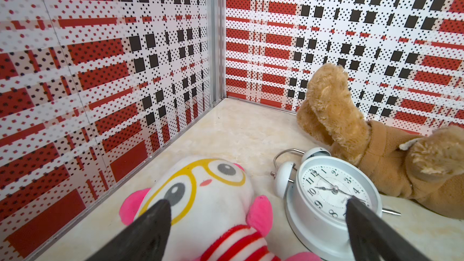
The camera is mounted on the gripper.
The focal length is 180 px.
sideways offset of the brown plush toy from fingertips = 20.2 cm to the right
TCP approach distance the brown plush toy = 8.4 cm
